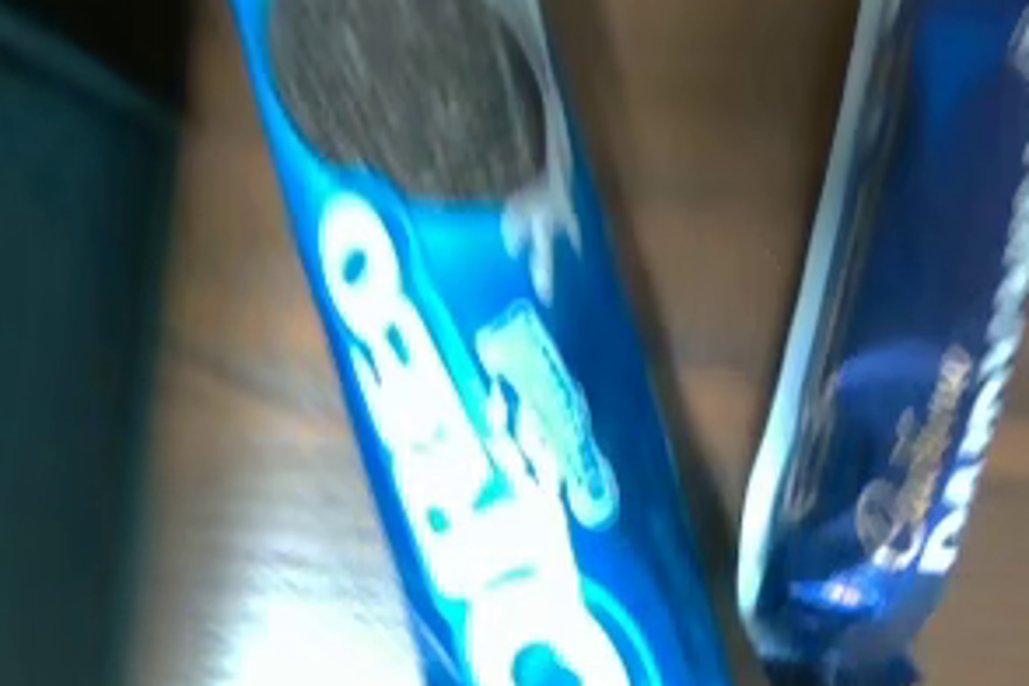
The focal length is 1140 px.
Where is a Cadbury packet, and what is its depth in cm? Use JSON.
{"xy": [446, 218], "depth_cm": 15.5}
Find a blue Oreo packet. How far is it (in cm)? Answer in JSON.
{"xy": [929, 236], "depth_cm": 17.0}
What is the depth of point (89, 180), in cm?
17.2
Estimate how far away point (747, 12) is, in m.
0.191
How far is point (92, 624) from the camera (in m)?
0.190
